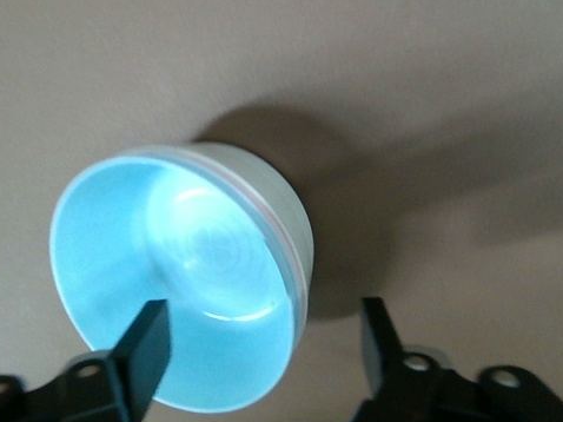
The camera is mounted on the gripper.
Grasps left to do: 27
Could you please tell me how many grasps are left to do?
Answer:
27 grasps.
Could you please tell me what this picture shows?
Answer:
It shows a round, open container with a light blue inside and a whitish outside on a plain greyish-beige surface, with two black gripper fingers at the bottom edge.
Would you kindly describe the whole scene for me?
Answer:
A round, open container with a glossy, light blue interior sits on a plain greyish-beige surface. Dark shadows stretch away to its right. Black gripper fingers with visible screws reach in from the bottom left and bottom right.
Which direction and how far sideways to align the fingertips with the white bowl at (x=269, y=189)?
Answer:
1 millimeter to the right
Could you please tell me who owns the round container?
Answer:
Sorry, the photo can't tell me that.
